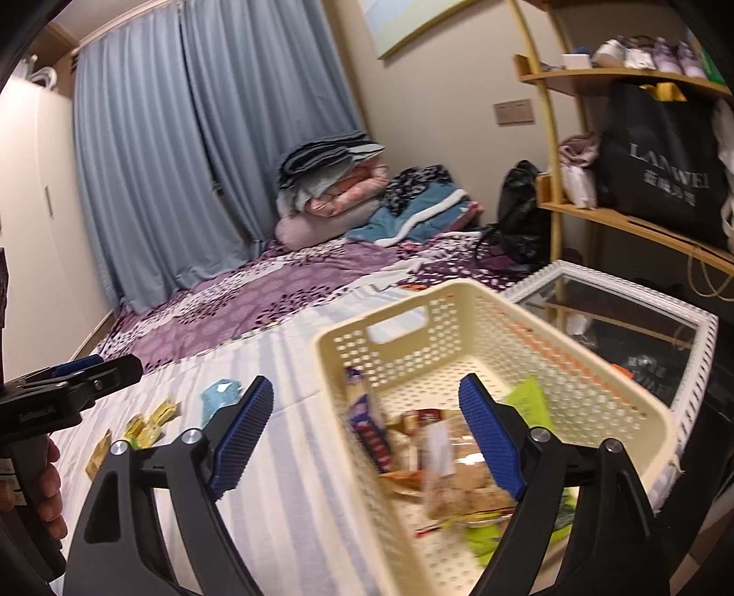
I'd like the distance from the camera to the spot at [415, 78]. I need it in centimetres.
104.5
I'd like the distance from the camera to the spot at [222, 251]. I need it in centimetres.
143.8
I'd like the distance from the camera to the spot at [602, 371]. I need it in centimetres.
14.4
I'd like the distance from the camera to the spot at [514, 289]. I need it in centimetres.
48.2
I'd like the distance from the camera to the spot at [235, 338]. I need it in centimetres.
75.8
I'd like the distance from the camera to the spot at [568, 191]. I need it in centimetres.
47.7
